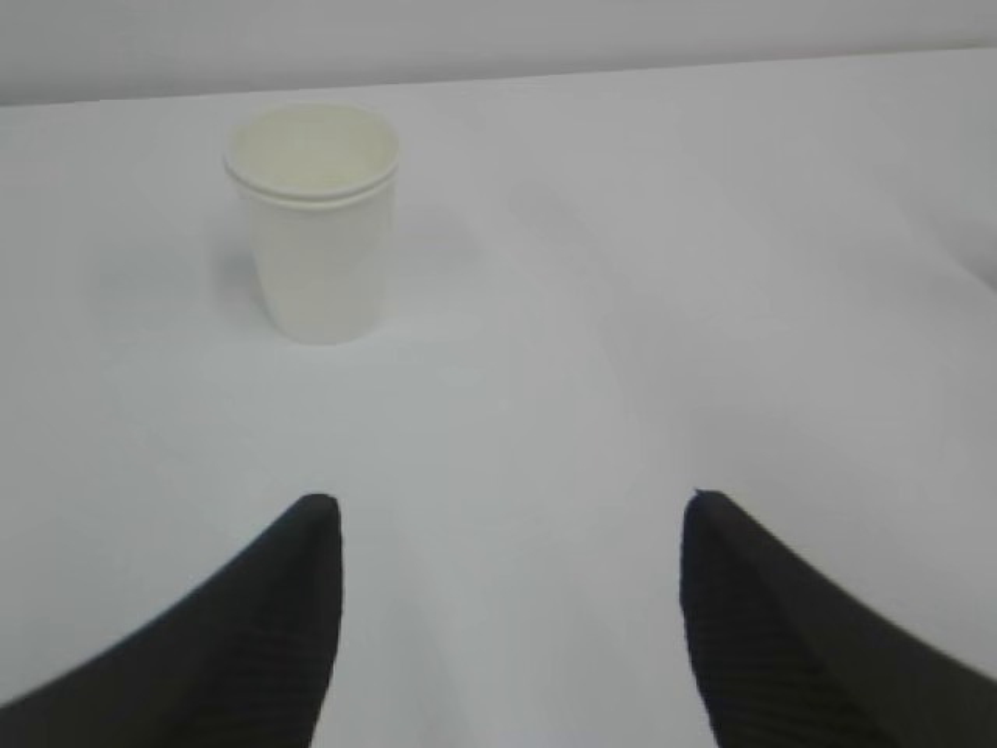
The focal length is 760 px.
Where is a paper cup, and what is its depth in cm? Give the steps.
Location: (313, 167)
Endpoints: (294, 336), (316, 103)
Size in the image = sqrt((316 - 294)^2 + (336 - 103)^2) = 234 px
Actual size ≈ 10.0 cm
Distance = focal length * actual size / size in the image = 760 * 10.0 / 234 = 32.5 cm
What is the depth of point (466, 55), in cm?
57.2
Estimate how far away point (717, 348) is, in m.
0.364
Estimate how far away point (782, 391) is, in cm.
34.5
